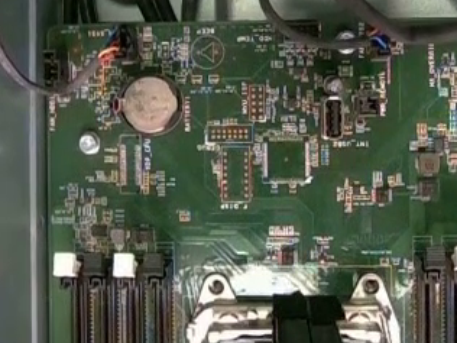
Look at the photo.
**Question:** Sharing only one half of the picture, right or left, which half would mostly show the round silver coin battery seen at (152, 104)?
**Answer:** Left

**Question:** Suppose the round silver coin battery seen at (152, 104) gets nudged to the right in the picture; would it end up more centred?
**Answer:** Yes

